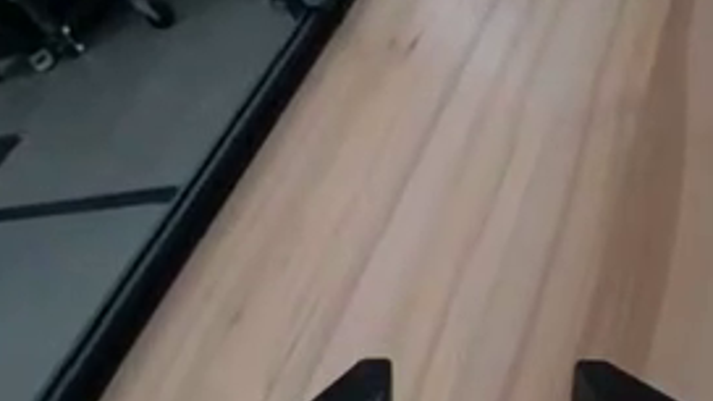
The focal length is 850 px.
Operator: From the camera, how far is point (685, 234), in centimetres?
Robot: About 32.1 centimetres.
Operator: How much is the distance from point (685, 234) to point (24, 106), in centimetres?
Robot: About 379.5 centimetres.
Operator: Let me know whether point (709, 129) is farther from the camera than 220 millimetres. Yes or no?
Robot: Yes.
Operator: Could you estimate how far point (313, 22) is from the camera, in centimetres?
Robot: About 61.4 centimetres.
